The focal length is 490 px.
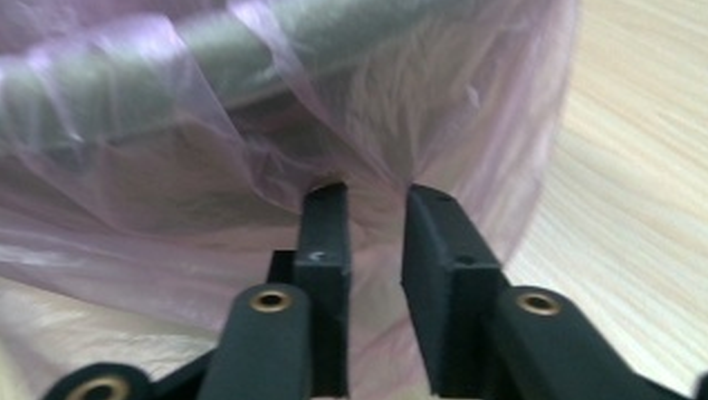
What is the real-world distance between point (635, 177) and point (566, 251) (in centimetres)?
7.0

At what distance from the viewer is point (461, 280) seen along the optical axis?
77 millimetres

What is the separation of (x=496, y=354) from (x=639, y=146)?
28.2 cm

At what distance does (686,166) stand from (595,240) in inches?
3.16

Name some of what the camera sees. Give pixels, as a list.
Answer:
- film (132,188)

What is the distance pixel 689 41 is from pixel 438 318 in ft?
1.263

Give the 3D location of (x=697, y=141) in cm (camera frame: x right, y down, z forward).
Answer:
(20.7, -3.5, 30.2)

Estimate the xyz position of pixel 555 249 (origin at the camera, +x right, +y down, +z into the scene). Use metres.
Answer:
(0.107, 0.026, 0.265)

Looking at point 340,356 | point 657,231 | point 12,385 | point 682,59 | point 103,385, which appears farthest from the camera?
point 682,59

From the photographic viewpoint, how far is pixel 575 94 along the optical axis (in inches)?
13.17

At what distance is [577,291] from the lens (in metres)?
0.250

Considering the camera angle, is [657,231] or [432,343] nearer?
[432,343]

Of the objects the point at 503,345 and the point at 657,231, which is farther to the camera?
the point at 657,231

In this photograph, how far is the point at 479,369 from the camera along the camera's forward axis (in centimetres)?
8.1

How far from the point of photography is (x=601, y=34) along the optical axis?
0.372 metres

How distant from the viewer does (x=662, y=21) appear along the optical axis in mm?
377

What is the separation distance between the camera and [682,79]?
337 mm

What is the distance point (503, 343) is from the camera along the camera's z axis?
2.73 inches
